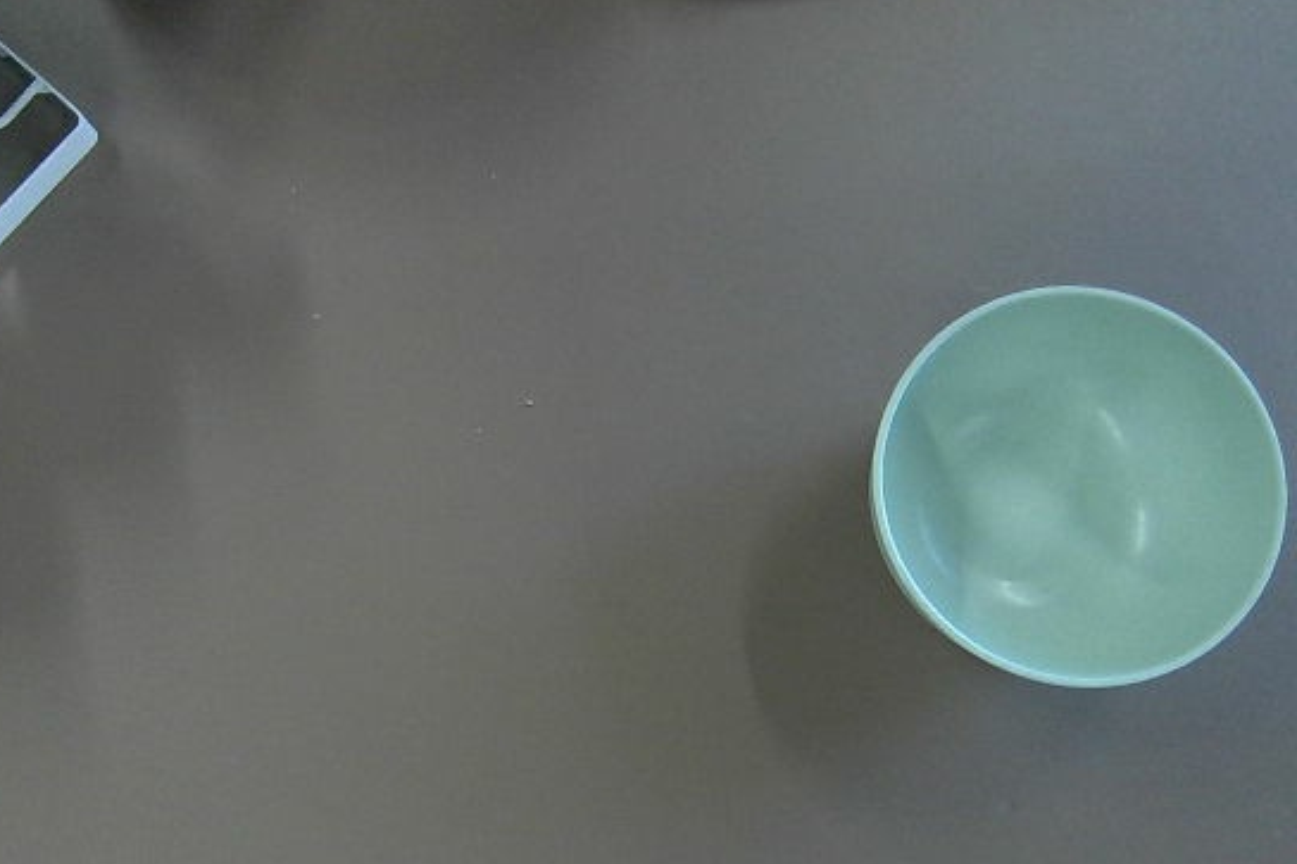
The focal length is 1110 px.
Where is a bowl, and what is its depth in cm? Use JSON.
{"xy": [1076, 481], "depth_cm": 41.7}
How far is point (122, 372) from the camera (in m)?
0.438
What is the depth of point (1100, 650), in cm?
38.7
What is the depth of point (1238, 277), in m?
0.428
